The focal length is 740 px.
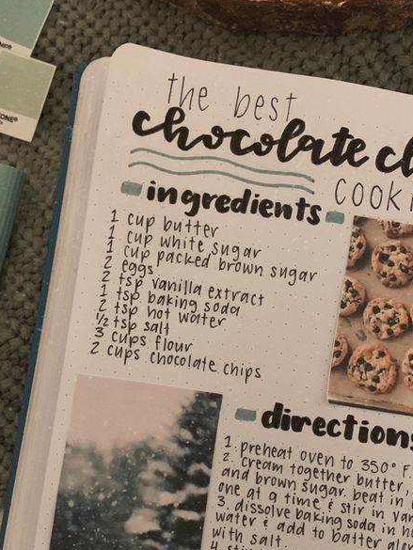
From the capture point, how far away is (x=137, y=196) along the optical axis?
1.31ft

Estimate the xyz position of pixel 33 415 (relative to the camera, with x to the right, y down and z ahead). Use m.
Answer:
(-0.09, 0.08, 0.39)

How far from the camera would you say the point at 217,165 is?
0.40 meters

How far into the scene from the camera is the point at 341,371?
0.39 meters

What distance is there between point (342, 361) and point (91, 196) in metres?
0.16

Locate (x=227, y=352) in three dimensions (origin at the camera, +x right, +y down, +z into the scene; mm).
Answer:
(11, 41, 390)

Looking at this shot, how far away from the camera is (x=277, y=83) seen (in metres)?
0.41

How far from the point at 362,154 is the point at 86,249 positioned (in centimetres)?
15

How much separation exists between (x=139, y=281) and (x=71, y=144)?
0.09m

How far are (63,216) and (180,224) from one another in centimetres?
7

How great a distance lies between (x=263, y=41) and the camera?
1.41ft

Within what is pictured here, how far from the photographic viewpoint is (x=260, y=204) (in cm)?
40

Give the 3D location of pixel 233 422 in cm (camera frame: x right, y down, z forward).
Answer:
(1, 8, 39)

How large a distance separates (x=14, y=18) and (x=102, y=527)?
294mm

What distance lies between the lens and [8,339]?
409 mm

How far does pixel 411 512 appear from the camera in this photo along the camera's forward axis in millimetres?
381

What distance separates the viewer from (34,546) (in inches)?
14.9

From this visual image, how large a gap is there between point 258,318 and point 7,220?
150mm
